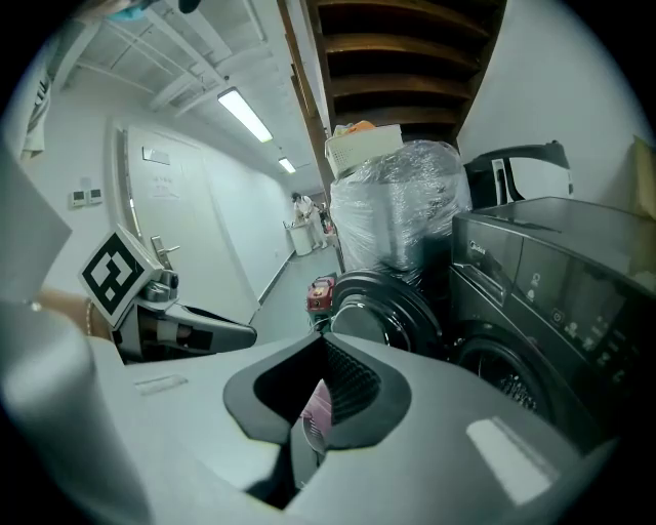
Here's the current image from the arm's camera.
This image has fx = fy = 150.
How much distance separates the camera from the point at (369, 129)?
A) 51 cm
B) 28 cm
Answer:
A)
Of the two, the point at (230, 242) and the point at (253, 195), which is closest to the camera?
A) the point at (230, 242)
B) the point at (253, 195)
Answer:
A)
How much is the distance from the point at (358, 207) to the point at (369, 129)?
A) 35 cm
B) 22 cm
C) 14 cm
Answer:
A)
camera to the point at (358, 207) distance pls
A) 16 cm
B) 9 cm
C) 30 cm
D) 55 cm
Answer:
D)
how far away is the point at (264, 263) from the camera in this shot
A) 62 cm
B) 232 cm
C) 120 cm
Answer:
B)
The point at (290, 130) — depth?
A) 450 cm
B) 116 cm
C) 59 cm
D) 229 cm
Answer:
D)
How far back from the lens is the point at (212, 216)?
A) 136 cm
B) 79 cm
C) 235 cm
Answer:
A)
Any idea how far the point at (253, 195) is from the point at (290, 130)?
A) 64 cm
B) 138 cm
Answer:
B)
